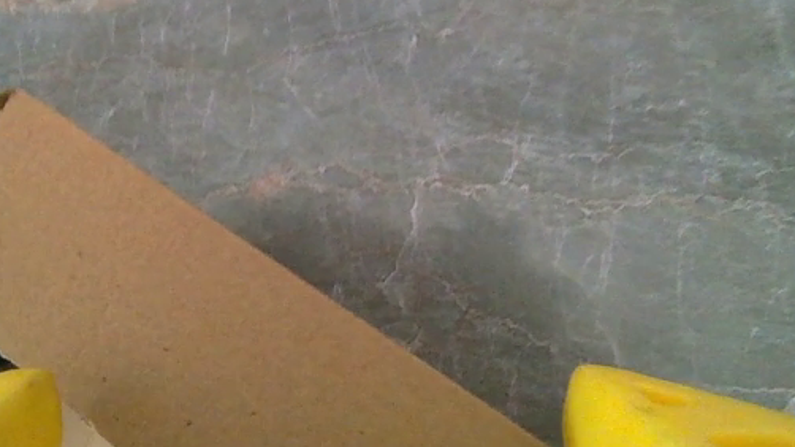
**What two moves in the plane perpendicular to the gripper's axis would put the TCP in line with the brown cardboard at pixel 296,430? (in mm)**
2 mm left, 4 mm down.

